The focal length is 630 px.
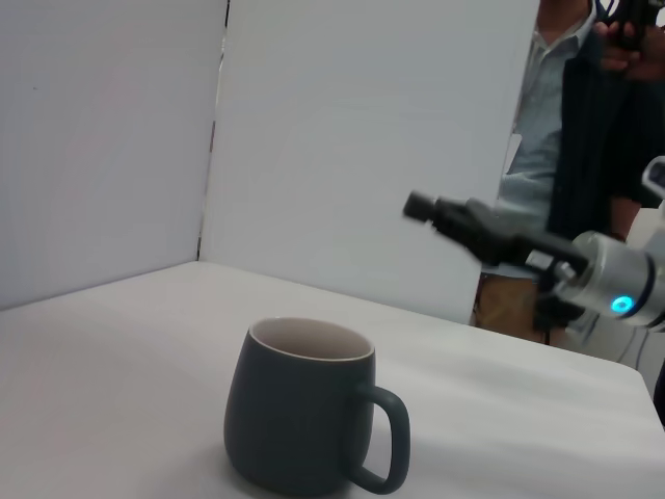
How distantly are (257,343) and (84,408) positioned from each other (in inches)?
6.15

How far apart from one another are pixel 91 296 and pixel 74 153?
158 millimetres

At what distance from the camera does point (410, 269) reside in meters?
0.863

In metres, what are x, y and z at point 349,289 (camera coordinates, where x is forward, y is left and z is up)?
(0.895, -0.034, -0.053)

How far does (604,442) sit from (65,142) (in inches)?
22.72

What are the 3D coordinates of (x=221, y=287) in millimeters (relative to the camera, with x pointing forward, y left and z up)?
(832, 136, -46)

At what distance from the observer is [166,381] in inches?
20.33

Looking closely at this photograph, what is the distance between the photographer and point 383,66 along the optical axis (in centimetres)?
83.1

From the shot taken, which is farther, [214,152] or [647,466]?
[214,152]

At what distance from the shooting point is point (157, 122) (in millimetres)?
785

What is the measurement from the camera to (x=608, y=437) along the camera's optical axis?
1.781ft

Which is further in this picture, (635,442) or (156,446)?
(635,442)

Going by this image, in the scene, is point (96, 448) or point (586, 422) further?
point (586, 422)

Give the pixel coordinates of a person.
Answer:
(583, 135)

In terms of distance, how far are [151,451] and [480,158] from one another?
56.6cm

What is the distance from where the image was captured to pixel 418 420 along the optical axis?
0.515 m

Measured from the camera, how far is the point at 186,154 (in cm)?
86.3

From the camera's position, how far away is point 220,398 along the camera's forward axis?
0.498 m
